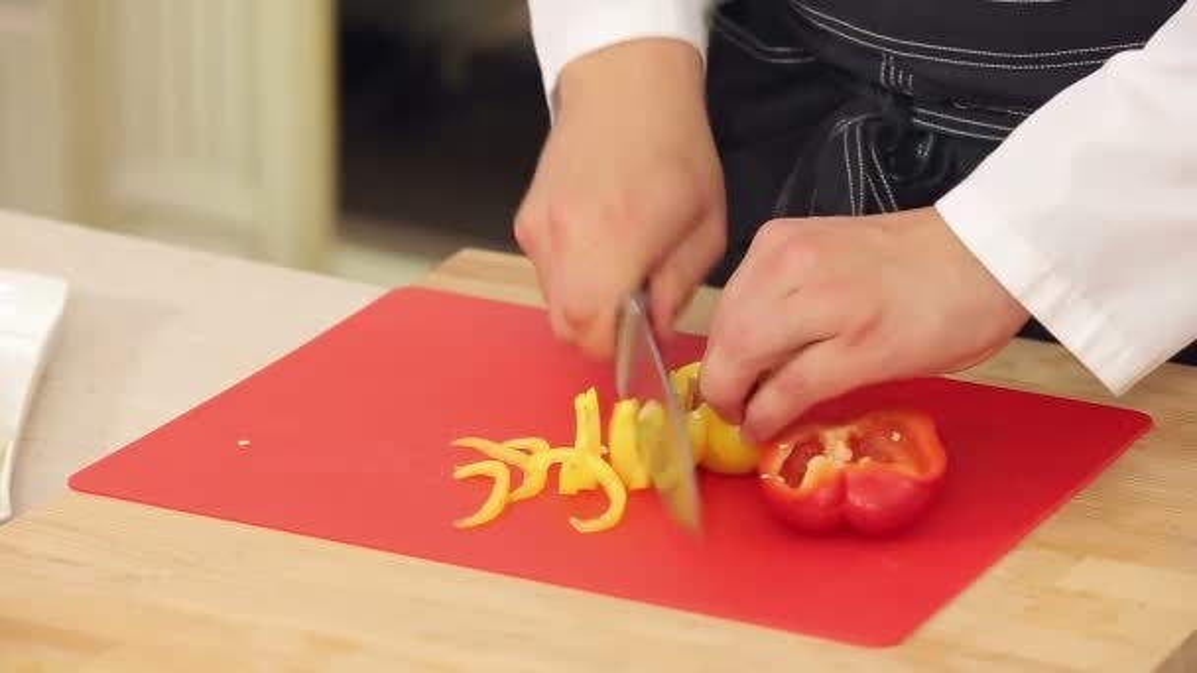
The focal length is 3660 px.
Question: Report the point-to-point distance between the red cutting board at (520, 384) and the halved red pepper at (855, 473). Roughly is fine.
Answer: 0.2 m.

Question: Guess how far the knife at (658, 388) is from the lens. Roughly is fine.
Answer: 1.7 m.

